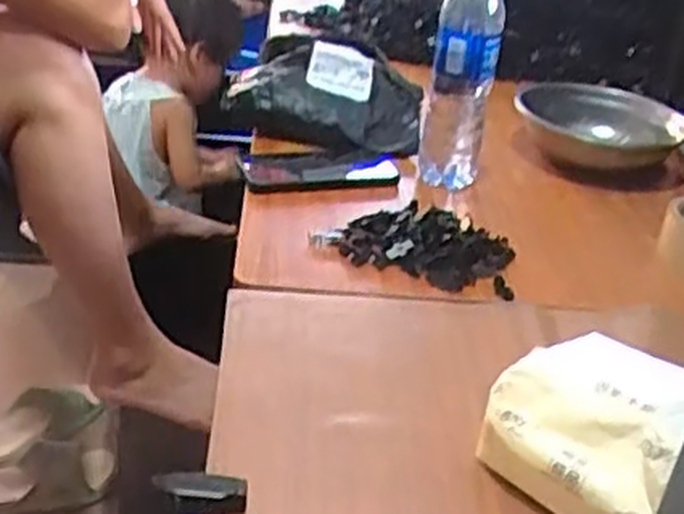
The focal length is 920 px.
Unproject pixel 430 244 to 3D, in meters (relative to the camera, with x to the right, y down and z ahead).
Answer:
(0.082, -0.012, 0.845)

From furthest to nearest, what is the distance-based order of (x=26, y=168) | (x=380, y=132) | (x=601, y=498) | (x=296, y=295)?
(x=380, y=132)
(x=26, y=168)
(x=296, y=295)
(x=601, y=498)

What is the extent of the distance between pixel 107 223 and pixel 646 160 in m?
0.654

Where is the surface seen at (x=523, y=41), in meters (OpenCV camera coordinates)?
(0.327, -0.387, 1.650)

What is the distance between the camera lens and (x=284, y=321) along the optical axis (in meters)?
0.749

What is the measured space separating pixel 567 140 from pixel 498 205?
220mm

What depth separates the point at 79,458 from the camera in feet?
4.712

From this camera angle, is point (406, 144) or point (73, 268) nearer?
point (73, 268)

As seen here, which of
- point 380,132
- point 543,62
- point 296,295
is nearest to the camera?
point 296,295

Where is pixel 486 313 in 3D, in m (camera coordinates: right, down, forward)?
(0.126, 0.049, 0.793)

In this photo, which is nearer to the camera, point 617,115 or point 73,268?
point 73,268

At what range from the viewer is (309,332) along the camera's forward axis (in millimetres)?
736

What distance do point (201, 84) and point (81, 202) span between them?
29.09 inches

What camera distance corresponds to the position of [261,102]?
1.109 meters

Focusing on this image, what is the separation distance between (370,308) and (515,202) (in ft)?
1.052

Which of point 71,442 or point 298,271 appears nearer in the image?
point 298,271

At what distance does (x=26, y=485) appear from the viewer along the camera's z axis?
1387 millimetres

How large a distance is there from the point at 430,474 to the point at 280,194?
0.445m

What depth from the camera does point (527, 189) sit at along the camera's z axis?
3.522 ft

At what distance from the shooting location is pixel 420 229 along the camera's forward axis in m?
0.852

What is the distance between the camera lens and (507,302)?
80.5 centimetres

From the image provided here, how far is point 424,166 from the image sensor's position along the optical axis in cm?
102.6

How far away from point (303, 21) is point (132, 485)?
0.899 m
